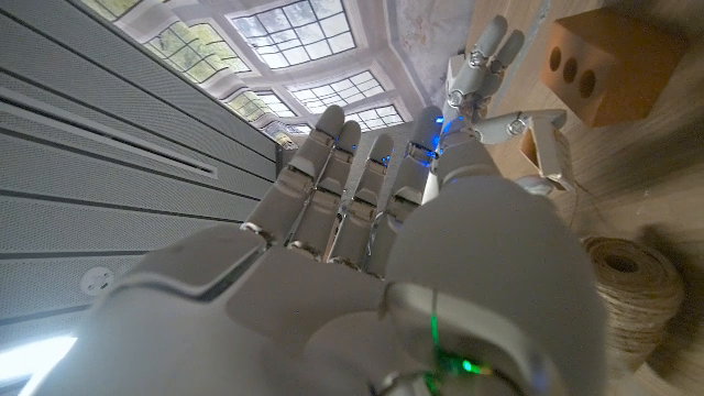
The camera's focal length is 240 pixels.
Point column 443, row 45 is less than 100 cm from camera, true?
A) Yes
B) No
A

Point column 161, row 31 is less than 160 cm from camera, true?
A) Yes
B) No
A

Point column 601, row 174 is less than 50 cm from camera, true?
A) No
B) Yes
B

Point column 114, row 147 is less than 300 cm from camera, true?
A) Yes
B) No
A

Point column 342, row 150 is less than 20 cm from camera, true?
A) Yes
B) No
A

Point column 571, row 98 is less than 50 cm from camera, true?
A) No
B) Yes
B

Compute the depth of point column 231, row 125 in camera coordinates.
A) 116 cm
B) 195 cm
B

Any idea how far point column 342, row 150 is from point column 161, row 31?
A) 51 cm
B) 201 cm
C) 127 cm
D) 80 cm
D

